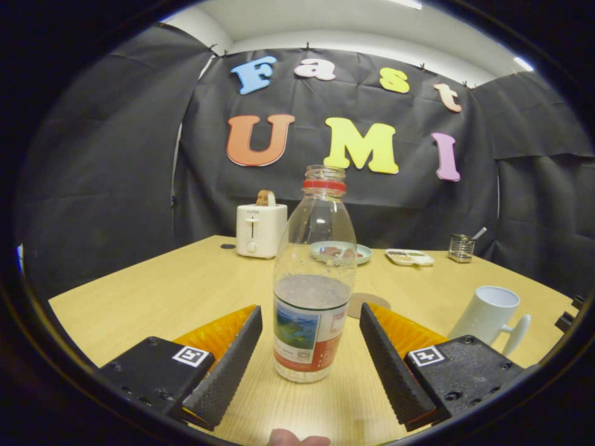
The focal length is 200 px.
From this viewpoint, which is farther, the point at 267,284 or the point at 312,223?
the point at 267,284

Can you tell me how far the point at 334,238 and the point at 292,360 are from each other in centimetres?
12.8

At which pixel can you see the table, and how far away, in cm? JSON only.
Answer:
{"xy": [157, 298], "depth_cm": 27.7}

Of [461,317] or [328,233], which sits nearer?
[328,233]

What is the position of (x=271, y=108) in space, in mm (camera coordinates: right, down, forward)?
(-134, -639, 832)

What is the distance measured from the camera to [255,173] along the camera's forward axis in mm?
830

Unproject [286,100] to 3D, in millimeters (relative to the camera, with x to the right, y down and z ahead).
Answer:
(-65, -694, 831)

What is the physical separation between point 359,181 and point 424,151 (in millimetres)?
412

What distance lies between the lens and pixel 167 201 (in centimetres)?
79.6

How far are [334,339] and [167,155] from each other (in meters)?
1.012

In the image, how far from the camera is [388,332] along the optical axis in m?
0.096

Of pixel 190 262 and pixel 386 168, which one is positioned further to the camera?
pixel 386 168

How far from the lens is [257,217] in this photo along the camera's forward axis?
21.24 inches

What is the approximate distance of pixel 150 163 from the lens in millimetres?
684

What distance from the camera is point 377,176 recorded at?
0.811 meters

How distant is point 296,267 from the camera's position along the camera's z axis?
0.133 meters

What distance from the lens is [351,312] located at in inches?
11.58

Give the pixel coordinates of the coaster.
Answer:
(357, 305)

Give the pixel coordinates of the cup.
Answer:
[489,314]

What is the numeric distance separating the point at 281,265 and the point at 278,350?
0.311ft
